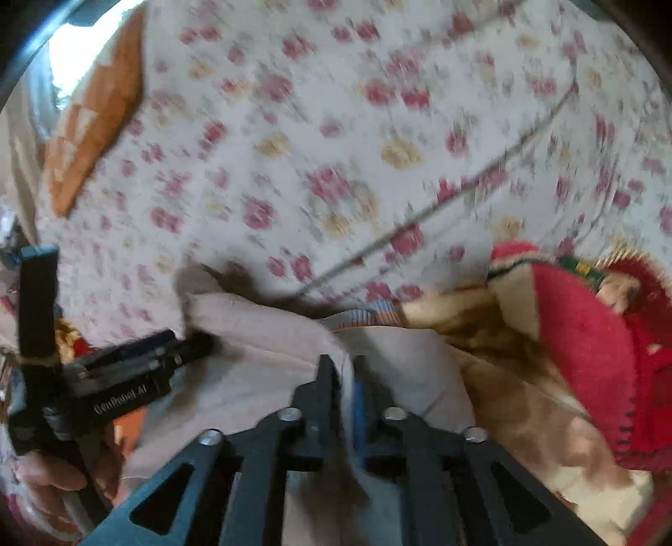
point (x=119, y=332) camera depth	34 cm
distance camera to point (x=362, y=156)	17 cm
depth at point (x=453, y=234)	17 cm
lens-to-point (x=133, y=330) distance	32 cm
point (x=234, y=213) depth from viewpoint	21 cm
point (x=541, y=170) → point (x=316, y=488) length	24 cm
